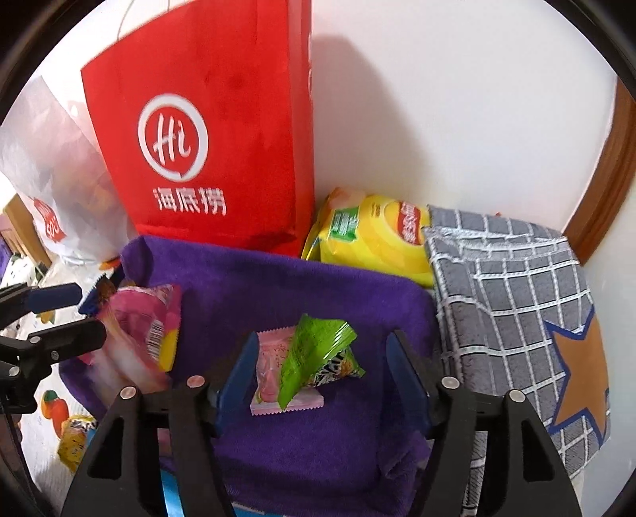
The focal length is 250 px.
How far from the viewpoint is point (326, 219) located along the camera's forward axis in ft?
0.829

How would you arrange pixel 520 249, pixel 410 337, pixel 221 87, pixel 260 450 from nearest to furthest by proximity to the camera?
pixel 221 87
pixel 260 450
pixel 410 337
pixel 520 249

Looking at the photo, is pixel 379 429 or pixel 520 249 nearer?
pixel 379 429

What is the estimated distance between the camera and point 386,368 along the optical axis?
186 mm

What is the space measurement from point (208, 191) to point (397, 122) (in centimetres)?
21.2

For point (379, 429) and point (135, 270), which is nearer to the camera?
point (379, 429)

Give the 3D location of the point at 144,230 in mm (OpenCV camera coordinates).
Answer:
(-224, -51, 246)

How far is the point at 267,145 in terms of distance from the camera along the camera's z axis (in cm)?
15.6

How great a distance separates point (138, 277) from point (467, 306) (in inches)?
13.34

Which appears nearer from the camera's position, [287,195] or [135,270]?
[287,195]

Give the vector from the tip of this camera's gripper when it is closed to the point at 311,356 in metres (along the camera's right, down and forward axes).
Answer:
(-0.008, 0.013, 0.006)

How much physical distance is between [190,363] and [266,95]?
0.729 feet

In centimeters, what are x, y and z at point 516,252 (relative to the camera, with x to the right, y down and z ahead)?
(22.8, -2.1, 22.1)

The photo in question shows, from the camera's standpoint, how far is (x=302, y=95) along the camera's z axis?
0.510ft

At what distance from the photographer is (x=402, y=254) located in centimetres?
23.9

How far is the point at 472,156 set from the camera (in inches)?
9.52

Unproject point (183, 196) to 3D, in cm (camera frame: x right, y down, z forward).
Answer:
(-13.4, -7.1, 20.2)

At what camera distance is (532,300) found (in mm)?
199

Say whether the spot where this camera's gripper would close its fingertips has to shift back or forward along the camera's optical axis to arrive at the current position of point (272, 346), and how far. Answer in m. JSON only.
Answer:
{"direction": "forward", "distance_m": 0.053}

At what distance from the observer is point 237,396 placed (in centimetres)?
7.6

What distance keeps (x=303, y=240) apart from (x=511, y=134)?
0.296 metres

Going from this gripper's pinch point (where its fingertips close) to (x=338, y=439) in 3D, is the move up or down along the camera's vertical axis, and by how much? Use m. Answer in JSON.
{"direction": "down", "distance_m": 0.089}

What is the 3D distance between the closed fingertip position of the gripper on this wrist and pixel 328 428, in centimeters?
8.7

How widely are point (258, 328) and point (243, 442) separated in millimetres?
103

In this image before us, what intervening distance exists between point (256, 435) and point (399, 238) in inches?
8.93

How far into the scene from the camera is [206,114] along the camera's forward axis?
0.139m

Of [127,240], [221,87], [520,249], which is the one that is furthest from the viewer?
[127,240]
